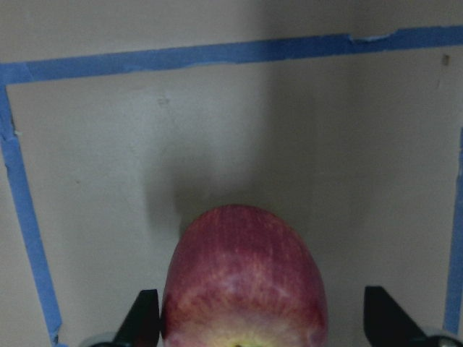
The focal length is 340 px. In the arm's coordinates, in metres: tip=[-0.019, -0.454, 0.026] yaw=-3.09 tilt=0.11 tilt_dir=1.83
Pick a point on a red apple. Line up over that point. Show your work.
Red apple: pixel (243, 278)
Where the gripper would land: (259, 295)
Error right in the image ~ -0.008 m
Error up in the image ~ 0.022 m
Image right, in the arm's axes = (cos(yaw), sin(yaw)) = (cos(-3.09), sin(-3.09)) = (-0.999, -0.052)
Image up, in the arm's axes = (-sin(yaw), cos(yaw)) = (0.052, -0.999)
Move = error right * image right + error up * image up = -0.008 * (-0.999, -0.052) + 0.022 * (0.052, -0.999) = (0.009, -0.022) m
New position = tip + move = (-0.019, -0.454) + (0.009, -0.022) = (-0.010, -0.476) m
Distance to move = sqrt(0.009**2 + (-0.022)**2) = 0.024 m
Lined up before moving (within 0.02 m)? 0.024 >= 0.02, so no
